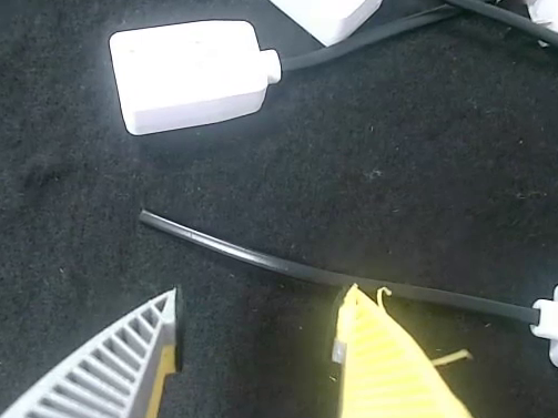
### Can you estimate how wide the white socket block @ x=194, y=73 actually is? Answer in metres. Tell me briefly.
Side to side, the width of the white socket block @ x=194, y=73 is about 0.032m.

